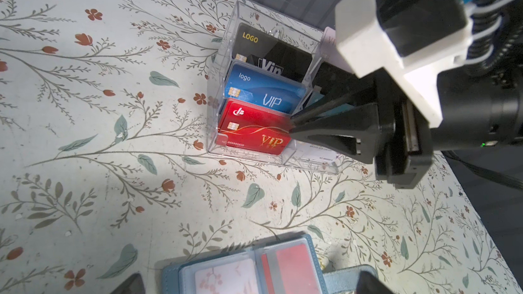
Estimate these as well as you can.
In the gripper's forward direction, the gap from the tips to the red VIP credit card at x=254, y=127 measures 16.2 centimeters.
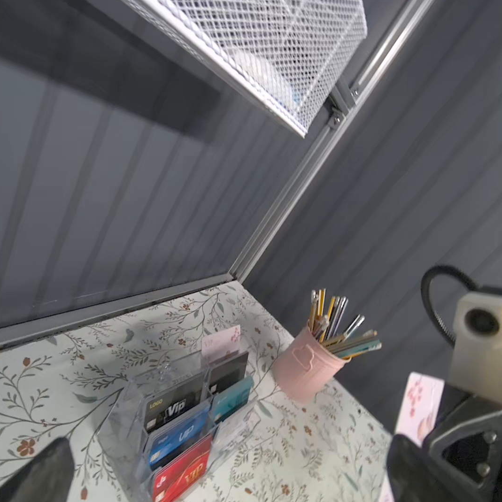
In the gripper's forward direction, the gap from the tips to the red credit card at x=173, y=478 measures 13.5 centimeters.
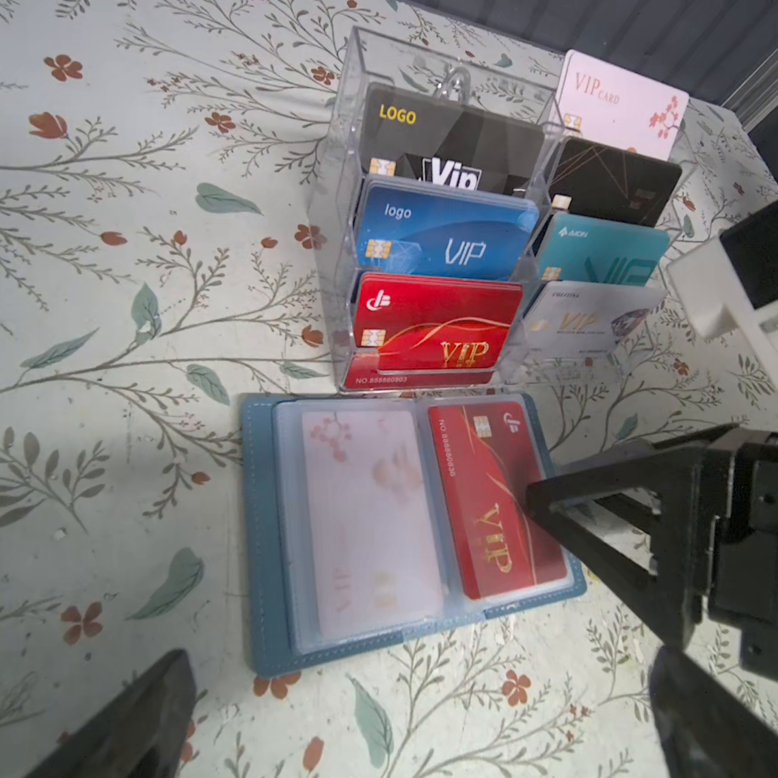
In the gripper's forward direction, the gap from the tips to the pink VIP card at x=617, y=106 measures 21.7 centimeters.
